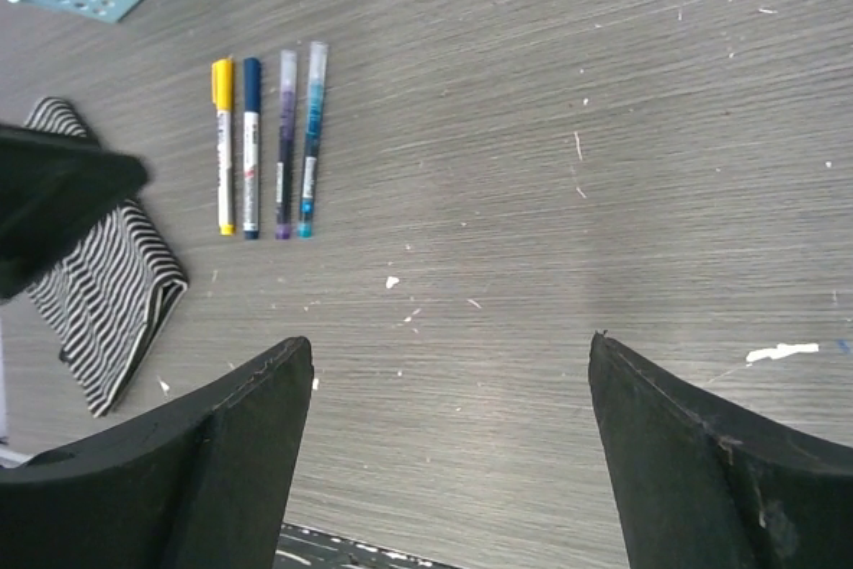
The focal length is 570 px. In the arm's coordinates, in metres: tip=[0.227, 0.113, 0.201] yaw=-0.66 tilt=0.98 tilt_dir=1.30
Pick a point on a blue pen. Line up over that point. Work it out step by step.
Blue pen: at (319, 48)
Spot straight below the gripper: (619, 311)
Gap right in the image: about -0.208 m
Gap up in the image: about 0.184 m
Image right, in the arm's axes = (cos(yaw), sin(yaw)) = (cos(-0.66), sin(-0.66)) = (0.790, -0.613)
Image up, in the arm's axes = (-sin(yaw), cos(yaw)) = (0.613, 0.790)
Move = gap right * image right + gap up * image up = -0.208 * (0.790, -0.613) + 0.184 * (0.613, 0.790) = (-0.052, 0.273) m
Target = tip + move = (0.227, 0.113) + (-0.052, 0.273) = (0.175, 0.386) m
Length of the move = sqrt((-0.052)^2 + 0.273^2) = 0.278 m
Already lined up (within 0.02 m)? 0.278 >= 0.02, so no
